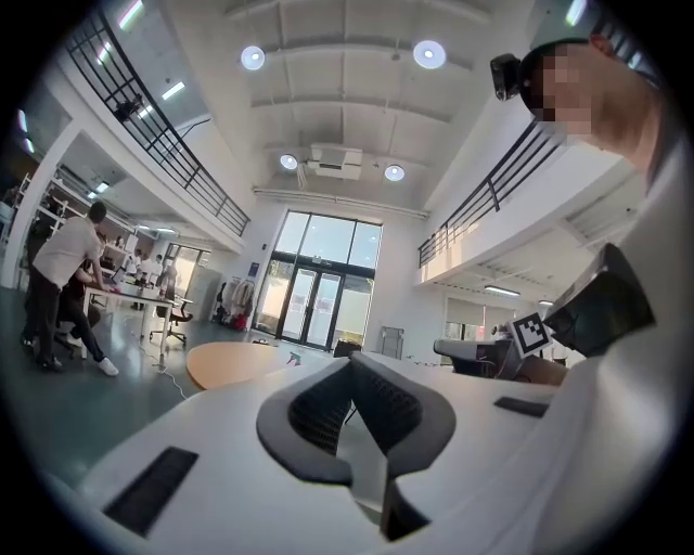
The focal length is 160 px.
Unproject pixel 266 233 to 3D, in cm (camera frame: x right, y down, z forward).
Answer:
(-260.6, -133.7, 480.6)

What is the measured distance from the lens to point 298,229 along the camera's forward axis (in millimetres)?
5203

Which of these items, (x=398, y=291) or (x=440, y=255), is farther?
(x=398, y=291)

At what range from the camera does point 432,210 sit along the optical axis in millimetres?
4428

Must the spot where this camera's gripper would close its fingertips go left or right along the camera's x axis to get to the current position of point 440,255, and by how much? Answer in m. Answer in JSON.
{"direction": "right", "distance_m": 1.856}

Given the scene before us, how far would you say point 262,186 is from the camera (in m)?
5.01

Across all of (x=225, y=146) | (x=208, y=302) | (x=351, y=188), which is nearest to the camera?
(x=225, y=146)

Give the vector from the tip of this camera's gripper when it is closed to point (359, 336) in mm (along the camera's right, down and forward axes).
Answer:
(292, 1619, 4221)

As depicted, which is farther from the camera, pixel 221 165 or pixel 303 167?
pixel 303 167

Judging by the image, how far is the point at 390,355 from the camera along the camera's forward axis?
3907mm

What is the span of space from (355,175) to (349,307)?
3707 millimetres

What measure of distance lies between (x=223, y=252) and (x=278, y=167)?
3492 mm

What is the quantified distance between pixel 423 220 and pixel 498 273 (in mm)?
2955

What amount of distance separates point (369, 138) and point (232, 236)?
4678 millimetres

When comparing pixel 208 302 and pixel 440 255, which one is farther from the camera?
pixel 208 302

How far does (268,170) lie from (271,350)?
20.217ft

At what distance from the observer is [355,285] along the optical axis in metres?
4.71

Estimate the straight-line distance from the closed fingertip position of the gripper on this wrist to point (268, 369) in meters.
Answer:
1.00

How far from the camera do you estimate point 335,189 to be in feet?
16.64

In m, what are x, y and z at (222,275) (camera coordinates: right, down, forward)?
(-3.916, 0.007, 4.397)

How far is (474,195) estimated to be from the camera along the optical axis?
2255mm

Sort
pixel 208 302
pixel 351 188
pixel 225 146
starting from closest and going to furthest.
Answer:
pixel 225 146, pixel 208 302, pixel 351 188

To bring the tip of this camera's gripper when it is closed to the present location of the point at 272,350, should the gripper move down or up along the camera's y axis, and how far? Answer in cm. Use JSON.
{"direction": "down", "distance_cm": 55.6}

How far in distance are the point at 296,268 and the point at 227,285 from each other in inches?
82.51

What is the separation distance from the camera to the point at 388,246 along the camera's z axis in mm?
4787

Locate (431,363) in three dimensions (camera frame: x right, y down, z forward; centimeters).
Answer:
(225.2, 241.0, 389.9)

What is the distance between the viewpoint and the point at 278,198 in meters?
5.12
